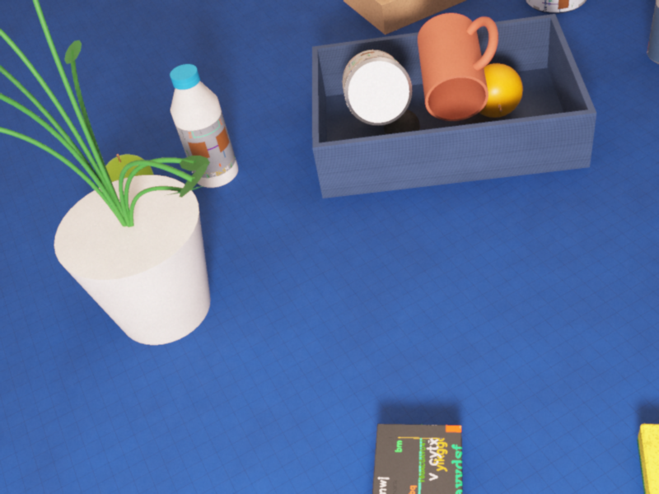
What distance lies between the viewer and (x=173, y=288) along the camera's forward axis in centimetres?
72.1

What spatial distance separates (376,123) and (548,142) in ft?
0.612

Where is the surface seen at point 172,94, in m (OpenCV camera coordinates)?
(-0.218, -0.213, 1.087)

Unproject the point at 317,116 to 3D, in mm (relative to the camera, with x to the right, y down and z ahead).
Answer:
(-13, -147, 879)

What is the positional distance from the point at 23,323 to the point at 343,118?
45.1 centimetres

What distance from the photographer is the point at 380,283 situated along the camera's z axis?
0.795 metres

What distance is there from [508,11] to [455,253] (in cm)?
47.2

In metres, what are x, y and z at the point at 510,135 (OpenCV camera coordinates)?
(0.193, -0.119, 0.834)

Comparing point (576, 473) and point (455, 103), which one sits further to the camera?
point (455, 103)

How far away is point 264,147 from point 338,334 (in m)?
0.314

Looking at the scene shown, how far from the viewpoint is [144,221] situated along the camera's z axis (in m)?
0.726

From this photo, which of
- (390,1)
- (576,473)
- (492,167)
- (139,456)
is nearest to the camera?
(576,473)

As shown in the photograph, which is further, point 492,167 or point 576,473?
point 492,167

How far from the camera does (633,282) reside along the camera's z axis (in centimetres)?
75.0

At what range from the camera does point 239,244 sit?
0.864m

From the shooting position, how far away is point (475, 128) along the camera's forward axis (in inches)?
32.55

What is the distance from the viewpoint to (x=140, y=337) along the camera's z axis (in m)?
0.775

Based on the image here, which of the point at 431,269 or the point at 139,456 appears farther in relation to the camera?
the point at 431,269

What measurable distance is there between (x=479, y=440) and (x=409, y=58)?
1.702 feet

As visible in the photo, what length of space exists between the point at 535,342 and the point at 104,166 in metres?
0.420

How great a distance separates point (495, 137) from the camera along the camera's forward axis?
83.6 centimetres

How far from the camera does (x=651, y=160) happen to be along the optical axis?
86.2 cm

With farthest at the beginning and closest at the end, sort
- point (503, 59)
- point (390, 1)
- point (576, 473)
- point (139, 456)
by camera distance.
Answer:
point (390, 1) → point (503, 59) → point (139, 456) → point (576, 473)
